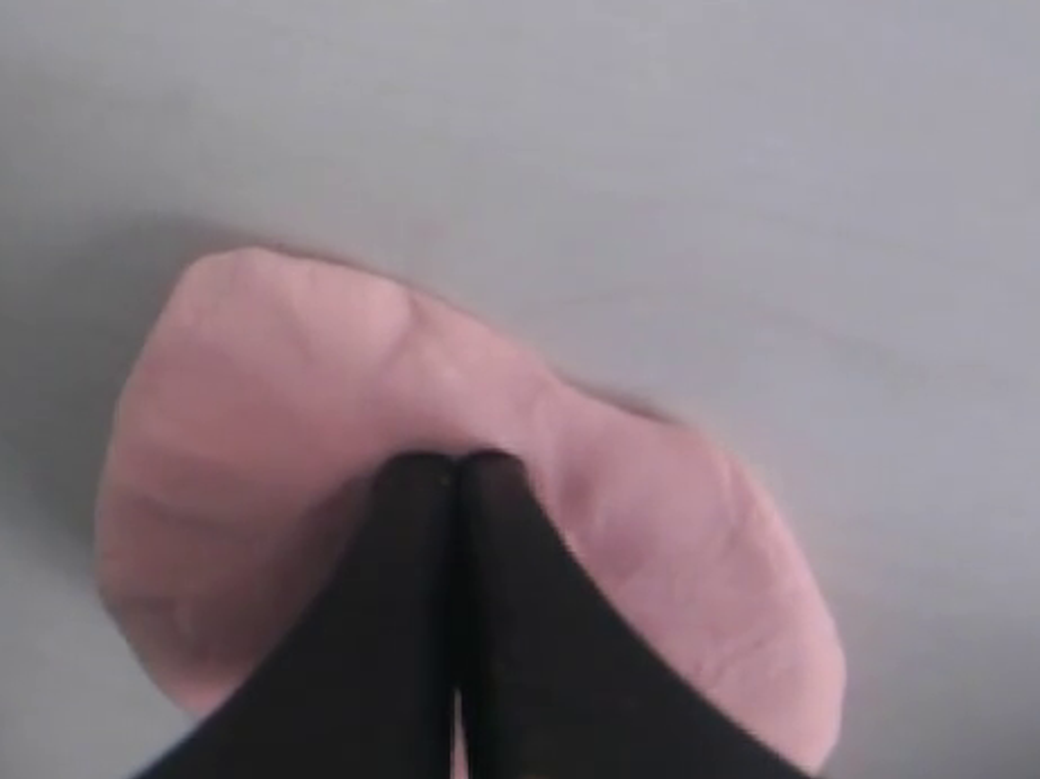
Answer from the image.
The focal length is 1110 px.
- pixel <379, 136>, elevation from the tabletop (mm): 0
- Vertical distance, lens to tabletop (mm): 100
